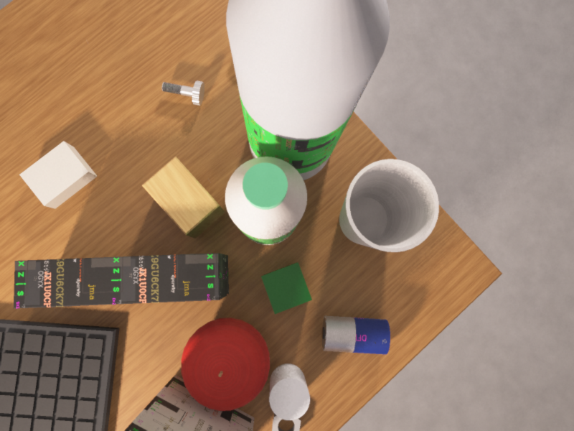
spatial distance the cylinder @ (288, 392) to the battery @ (356, 335) ... 3.2 in
the cup @ (389, 207) z distance from camera ... 17.5 in
the cylinder @ (288, 392) camera depth ... 15.2 in
